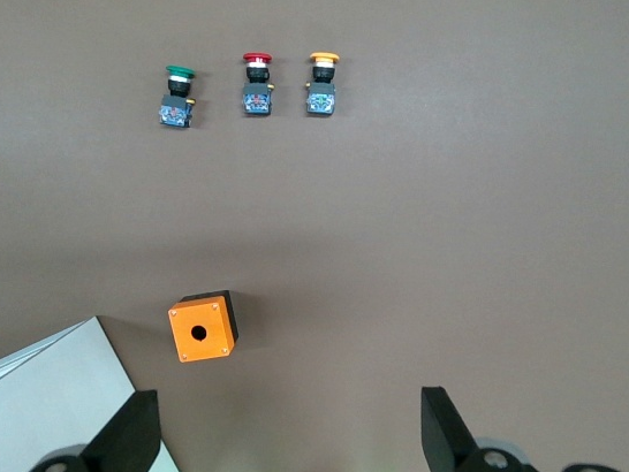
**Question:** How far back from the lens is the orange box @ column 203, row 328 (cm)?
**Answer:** The camera is 62.2 cm from the orange box @ column 203, row 328.

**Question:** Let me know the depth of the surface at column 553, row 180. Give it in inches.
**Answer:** Depth: 24.3 in.

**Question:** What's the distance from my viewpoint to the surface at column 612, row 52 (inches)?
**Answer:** Maybe 23.0 in.

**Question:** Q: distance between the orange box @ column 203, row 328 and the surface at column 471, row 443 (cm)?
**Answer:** Best guess: 54.9 cm.

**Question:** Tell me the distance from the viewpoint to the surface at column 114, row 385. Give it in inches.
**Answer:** Roughly 25.6 in.

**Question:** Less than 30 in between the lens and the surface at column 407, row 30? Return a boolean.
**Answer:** true

